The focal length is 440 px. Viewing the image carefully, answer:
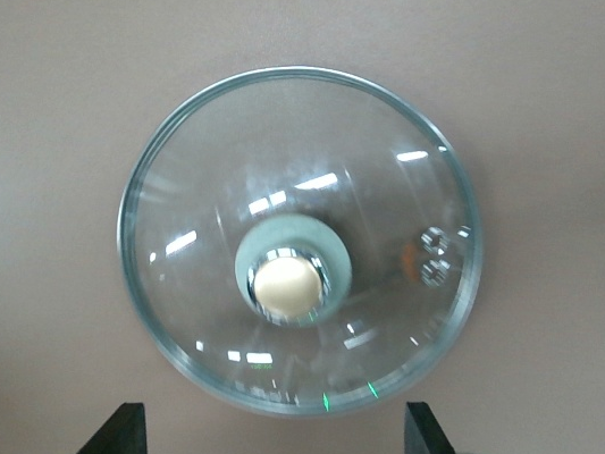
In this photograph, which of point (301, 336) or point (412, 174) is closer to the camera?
point (412, 174)

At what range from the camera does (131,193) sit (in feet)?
0.94

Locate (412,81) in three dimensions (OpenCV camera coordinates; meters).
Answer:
(0.065, -0.086, 0.261)

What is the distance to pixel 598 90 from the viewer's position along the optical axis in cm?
25.5

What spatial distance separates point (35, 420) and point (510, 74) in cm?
41.6

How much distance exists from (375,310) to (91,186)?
20.5 centimetres

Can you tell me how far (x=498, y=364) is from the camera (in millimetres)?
299

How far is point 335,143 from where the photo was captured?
272 millimetres

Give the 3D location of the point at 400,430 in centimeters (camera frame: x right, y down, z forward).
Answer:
(7.2, 15.0, 31.6)

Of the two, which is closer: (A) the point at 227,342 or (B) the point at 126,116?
(B) the point at 126,116

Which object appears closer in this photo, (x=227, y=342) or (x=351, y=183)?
(x=351, y=183)

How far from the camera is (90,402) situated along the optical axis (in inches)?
12.94

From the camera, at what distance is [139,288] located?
0.992 ft

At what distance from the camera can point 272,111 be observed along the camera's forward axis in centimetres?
27.0

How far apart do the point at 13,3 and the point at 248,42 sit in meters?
0.14

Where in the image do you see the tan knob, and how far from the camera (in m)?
[287,286], 0.242 m

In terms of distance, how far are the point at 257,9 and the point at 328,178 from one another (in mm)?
106

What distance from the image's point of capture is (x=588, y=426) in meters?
0.30
